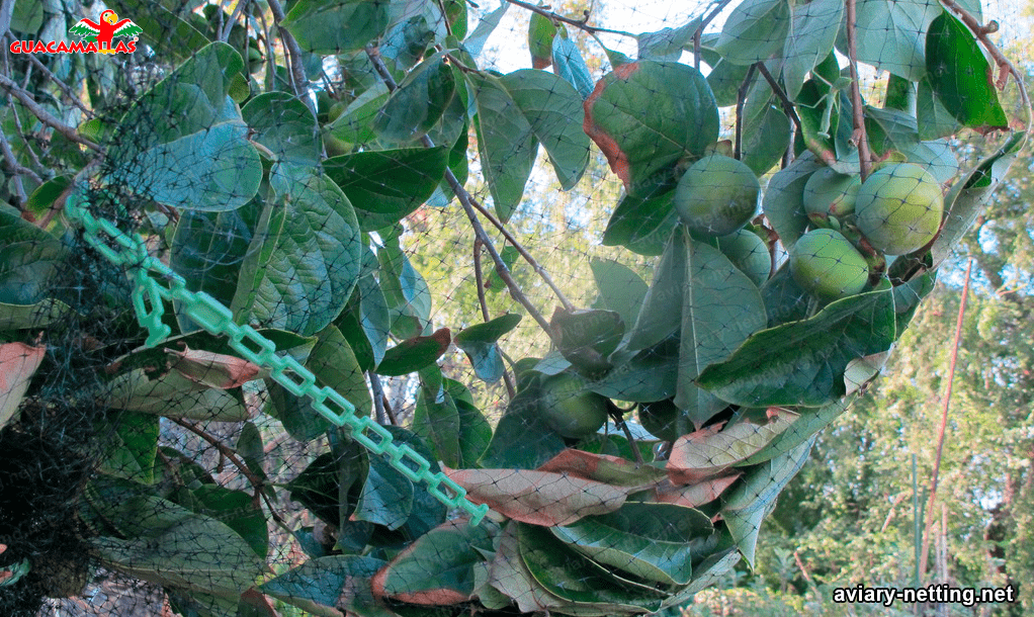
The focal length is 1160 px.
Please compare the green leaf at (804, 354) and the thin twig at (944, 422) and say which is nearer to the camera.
The nearer one is the green leaf.
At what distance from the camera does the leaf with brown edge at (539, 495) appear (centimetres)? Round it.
Maybe 80cm.
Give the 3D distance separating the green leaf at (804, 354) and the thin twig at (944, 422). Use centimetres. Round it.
About 189cm.
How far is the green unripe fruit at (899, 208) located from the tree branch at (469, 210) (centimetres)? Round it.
About 35cm, straight-line.
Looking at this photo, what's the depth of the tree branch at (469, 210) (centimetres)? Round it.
Roughly 97cm from the viewpoint.
